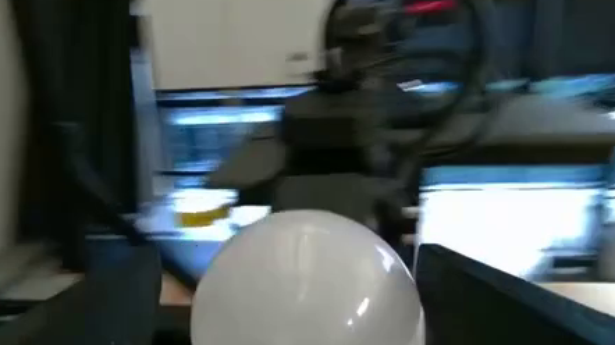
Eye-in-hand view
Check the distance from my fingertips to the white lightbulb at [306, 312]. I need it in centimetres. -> Around 1.4 cm, I'd say.
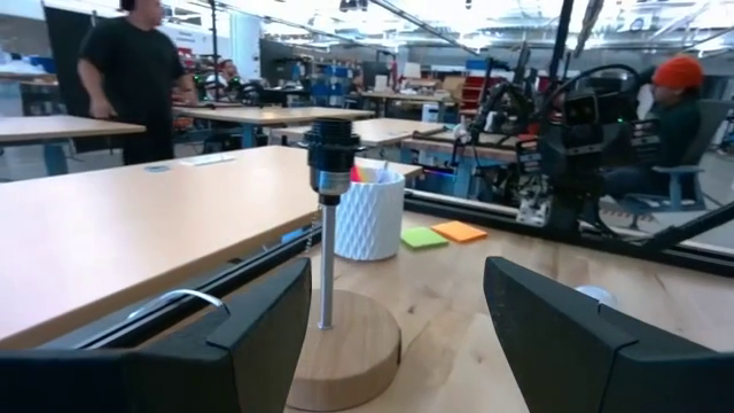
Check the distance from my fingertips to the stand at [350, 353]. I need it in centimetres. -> Around 23.9 cm, I'd say.
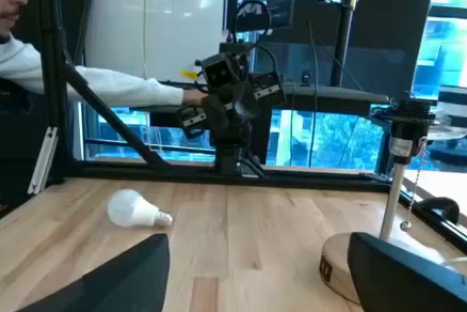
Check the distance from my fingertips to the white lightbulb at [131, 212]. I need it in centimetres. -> Around 44.1 cm, I'd say.
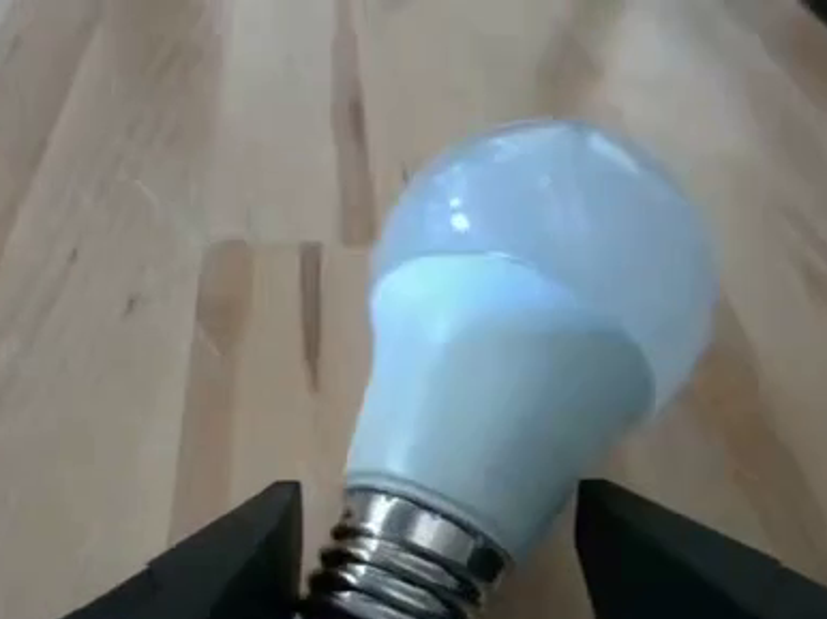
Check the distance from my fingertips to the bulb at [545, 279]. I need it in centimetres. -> Around 3.9 cm, I'd say.
